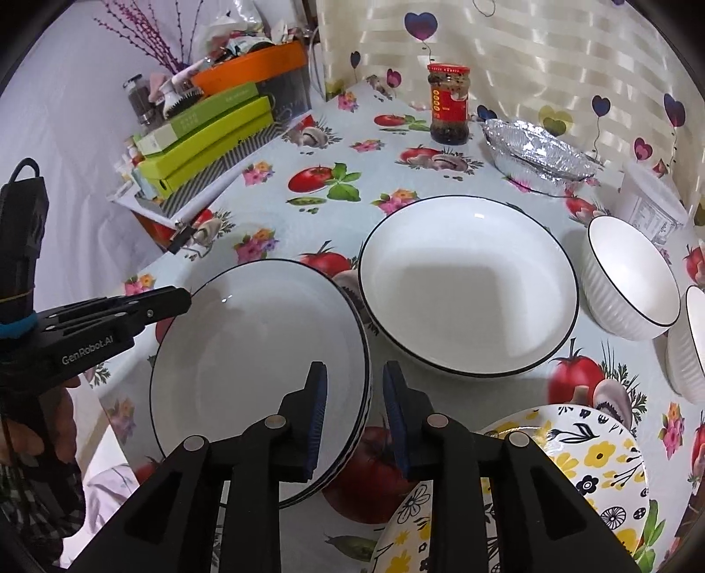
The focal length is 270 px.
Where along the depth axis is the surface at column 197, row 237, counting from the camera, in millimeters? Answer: 329 mm
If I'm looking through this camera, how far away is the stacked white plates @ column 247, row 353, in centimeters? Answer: 18.0 cm
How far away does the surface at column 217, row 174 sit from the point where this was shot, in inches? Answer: 17.2 in
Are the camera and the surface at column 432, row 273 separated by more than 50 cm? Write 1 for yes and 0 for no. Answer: 0
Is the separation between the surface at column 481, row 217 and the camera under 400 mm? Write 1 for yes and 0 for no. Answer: 1
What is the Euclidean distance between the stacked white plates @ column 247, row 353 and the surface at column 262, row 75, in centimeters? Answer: 58.8 cm
